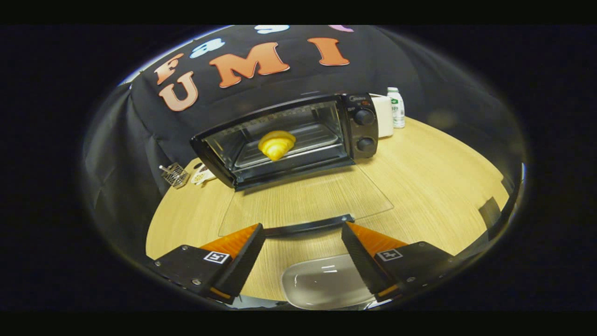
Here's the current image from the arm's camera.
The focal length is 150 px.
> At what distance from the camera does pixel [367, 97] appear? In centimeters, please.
approximately 22.3 cm
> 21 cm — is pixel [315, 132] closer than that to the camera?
no
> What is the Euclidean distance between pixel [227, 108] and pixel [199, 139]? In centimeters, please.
approximately 59.3 cm
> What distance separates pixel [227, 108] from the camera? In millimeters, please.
approximately 694 mm
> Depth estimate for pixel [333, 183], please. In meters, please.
approximately 0.306 m
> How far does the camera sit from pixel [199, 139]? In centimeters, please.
approximately 25.1 cm
